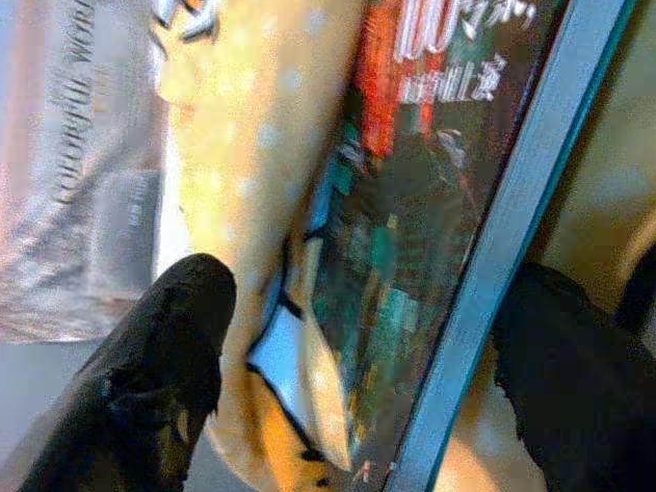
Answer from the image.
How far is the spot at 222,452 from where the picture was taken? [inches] I'd say 11.0 inches.
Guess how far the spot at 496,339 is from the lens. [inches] Depth: 3.2 inches.
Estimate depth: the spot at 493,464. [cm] It's 10.0 centimeters away.
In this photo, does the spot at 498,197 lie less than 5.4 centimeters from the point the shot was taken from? no
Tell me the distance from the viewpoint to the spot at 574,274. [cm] Depth: 9.1 centimeters.
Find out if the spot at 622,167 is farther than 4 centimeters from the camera yes
